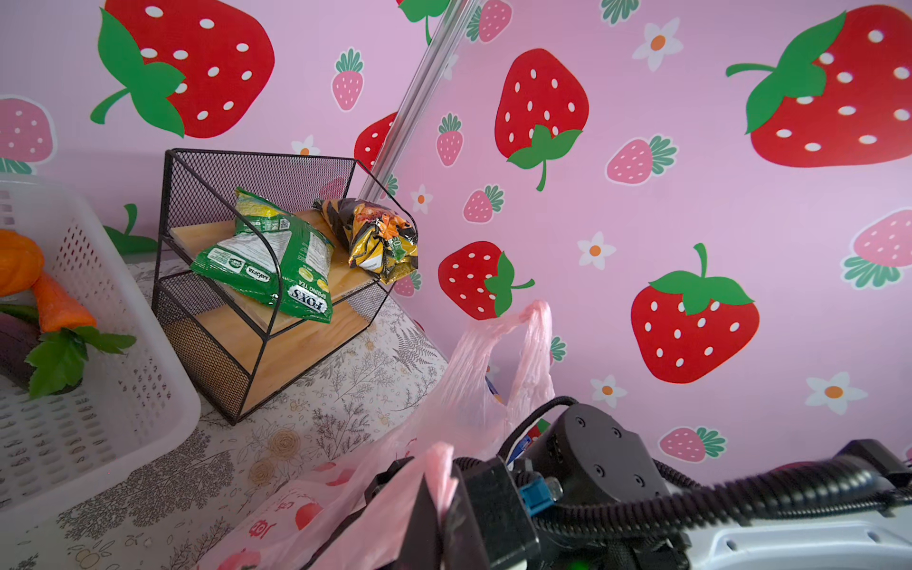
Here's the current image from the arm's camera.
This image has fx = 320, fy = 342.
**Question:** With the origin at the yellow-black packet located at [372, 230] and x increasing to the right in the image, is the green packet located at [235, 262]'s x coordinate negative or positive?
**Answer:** negative

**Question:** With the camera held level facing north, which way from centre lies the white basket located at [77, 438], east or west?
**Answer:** west

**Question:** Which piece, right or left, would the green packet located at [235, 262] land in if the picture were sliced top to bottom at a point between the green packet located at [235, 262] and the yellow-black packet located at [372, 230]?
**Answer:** left

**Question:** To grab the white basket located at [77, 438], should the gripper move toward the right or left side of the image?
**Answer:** left

